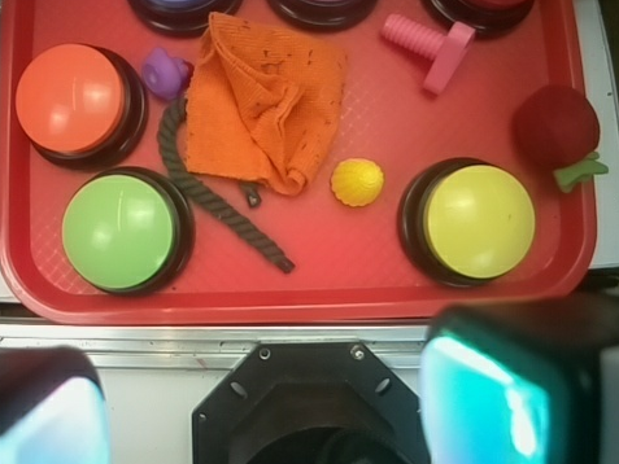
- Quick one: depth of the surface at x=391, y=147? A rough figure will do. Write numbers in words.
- Thirty centimetres.
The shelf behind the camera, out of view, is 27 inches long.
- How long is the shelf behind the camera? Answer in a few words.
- 27 inches
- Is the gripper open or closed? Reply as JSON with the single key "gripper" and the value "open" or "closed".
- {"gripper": "open"}
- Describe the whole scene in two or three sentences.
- A red tray holds several round buttons with black bases, including orange, green and yellow ones. Among them are an orange cloth, a dark rope, a pink bolt and a few small toy-like items. Parts of a gripper show along the bottom of the photo, in front of the tray.
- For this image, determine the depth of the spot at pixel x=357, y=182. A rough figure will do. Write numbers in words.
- Twenty-eight centimetres.
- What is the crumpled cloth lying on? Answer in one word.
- Tray
